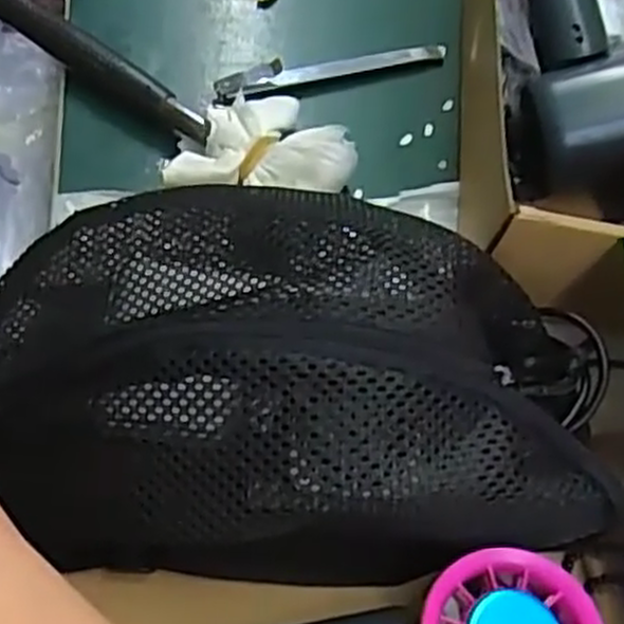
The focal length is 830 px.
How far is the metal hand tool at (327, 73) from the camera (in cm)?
44.4
